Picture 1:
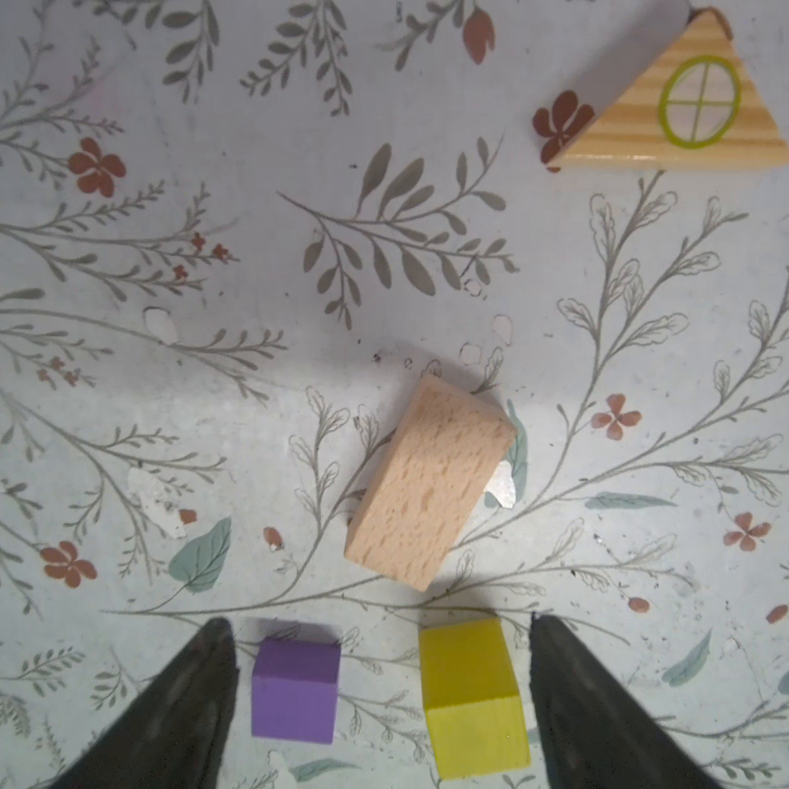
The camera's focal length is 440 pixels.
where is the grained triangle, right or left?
right
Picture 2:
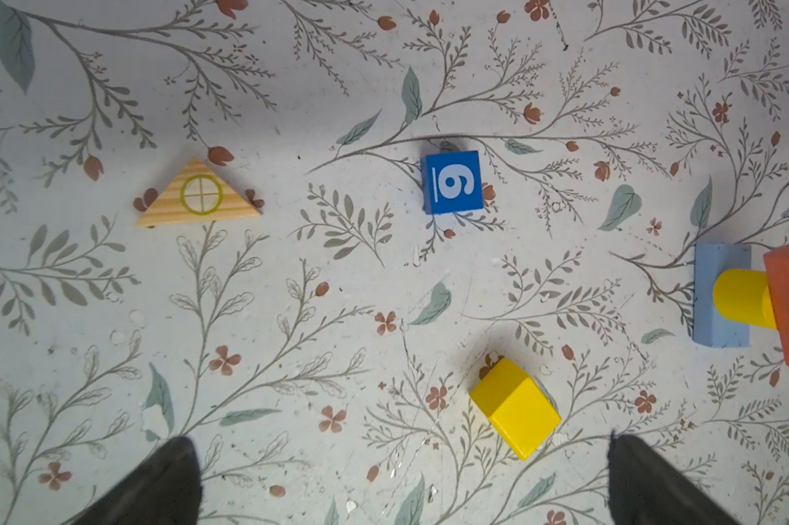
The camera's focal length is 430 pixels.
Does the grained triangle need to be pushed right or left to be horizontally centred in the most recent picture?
right
